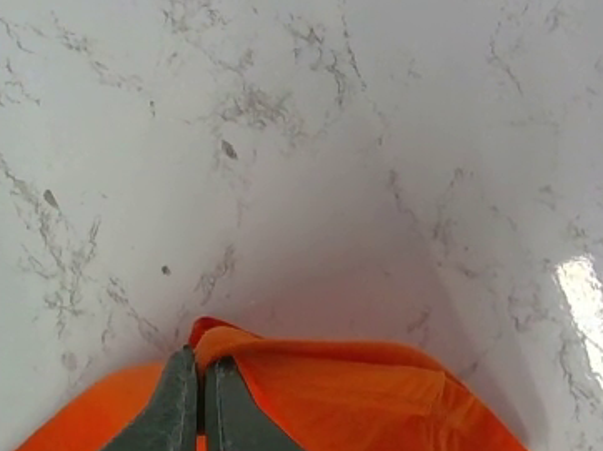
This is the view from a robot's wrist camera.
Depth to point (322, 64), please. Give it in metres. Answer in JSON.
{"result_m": 0.350}
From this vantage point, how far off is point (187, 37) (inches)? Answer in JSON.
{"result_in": 14.7}
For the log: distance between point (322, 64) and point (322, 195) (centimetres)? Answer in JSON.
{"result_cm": 6.8}
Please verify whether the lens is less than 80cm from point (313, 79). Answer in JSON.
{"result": true}
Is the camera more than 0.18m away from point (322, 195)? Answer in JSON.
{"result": true}
